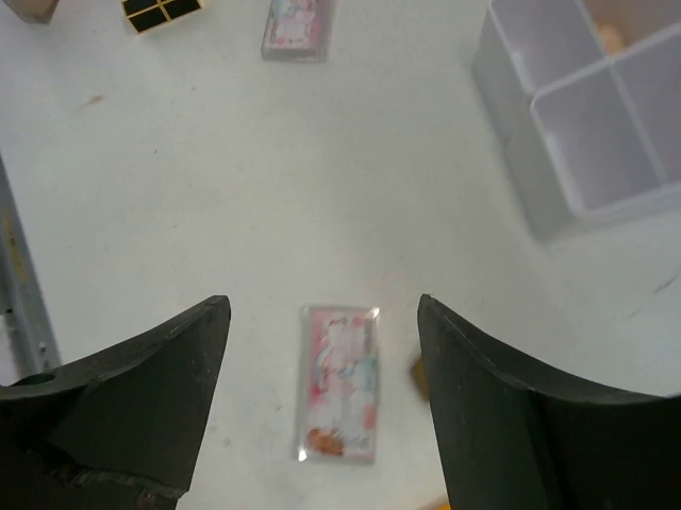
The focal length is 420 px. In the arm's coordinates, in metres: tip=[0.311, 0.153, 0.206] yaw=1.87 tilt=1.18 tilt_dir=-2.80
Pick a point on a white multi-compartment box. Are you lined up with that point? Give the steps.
White multi-compartment box: at (585, 106)
Spot straight below the gripper: (353, 350)
Offset right in the image: about 0.175 m
Offset up in the image: about 0.172 m
Image right, in the arm's axes = (cos(yaw), sin(yaw)) = (cos(1.87), sin(1.87)) = (-0.295, 0.956)
Image up, in the arm's axes = (-sin(yaw), cos(yaw)) = (-0.956, -0.295)
Move = offset right * image right + offset up * image up = 0.175 * (-0.295, 0.956) + 0.172 * (-0.956, -0.295) = (-0.216, 0.117) m
Goal = tip + move = (0.311, 0.153) + (-0.216, 0.117) = (0.095, 0.270) m
Length of the move = sqrt((-0.216)^2 + 0.117^2) = 0.246 m
Lined up (within 0.02 m)? 0.246 >= 0.02, so no
